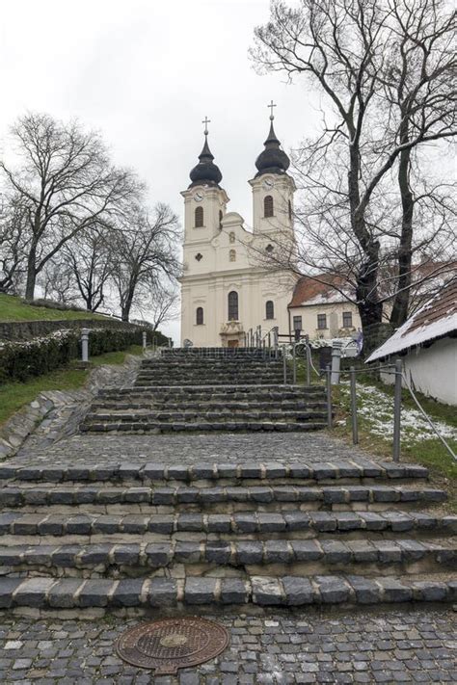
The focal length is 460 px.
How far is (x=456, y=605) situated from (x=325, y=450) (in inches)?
115

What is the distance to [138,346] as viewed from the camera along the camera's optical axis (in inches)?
762

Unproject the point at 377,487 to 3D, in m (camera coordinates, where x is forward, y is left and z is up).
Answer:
(4.58, -1.48, -1.43)

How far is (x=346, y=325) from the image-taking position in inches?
1496

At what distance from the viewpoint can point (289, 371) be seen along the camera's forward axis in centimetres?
1241

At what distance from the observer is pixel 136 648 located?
289 centimetres

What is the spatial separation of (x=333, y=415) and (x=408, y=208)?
7.49 metres

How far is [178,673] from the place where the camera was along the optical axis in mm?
2658

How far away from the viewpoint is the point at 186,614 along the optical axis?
3.28 m

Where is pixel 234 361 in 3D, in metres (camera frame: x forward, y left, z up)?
(13.84, -0.19, -0.58)

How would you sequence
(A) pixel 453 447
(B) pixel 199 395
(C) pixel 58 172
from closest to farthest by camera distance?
1. (A) pixel 453 447
2. (B) pixel 199 395
3. (C) pixel 58 172

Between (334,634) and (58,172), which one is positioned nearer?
(334,634)

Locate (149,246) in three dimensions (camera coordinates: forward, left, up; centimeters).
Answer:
(3158, 537, 659)

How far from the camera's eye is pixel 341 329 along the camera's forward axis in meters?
37.6

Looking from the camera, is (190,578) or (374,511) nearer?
(190,578)

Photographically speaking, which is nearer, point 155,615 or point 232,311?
point 155,615

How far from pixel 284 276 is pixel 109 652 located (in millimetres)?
32458

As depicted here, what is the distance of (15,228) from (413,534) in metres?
27.4

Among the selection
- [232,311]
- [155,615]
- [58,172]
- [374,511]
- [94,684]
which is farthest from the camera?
[232,311]

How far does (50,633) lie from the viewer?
3074 mm

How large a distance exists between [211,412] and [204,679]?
245 inches

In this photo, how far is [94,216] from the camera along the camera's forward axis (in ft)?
84.9

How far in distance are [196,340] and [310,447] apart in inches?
1503
